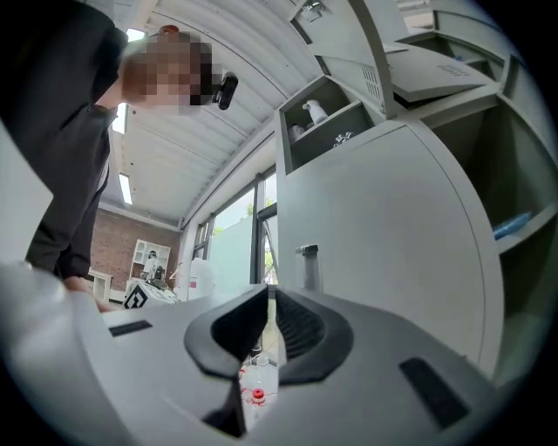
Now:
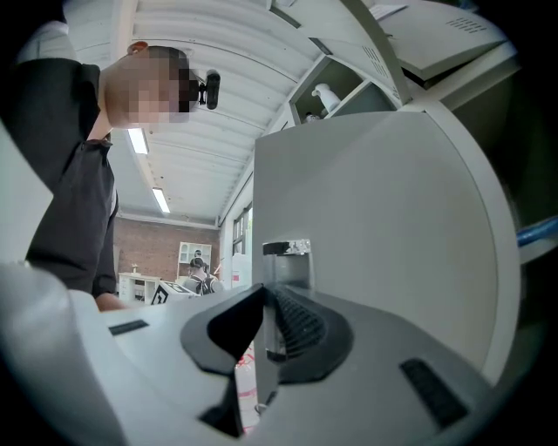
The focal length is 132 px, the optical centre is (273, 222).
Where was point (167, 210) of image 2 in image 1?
[130, 201]
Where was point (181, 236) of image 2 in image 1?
[140, 233]
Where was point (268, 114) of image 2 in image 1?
[254, 123]
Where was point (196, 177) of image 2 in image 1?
[167, 171]
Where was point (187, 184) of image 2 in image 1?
[156, 176]
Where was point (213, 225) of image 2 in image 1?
[175, 226]
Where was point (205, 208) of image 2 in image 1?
[170, 207]
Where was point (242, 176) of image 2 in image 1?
[215, 179]
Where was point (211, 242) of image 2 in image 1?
[170, 244]
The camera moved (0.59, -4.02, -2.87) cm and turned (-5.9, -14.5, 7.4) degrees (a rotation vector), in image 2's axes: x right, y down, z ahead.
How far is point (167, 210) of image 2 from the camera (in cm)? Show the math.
Same point in image 1: (130, 201)
Lens distortion: too large to triangulate
Depth ≈ 285.7 cm
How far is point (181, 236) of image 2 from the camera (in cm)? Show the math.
Same point in image 1: (140, 233)
Lens distortion: too large to triangulate
Depth ≈ 384.6 cm
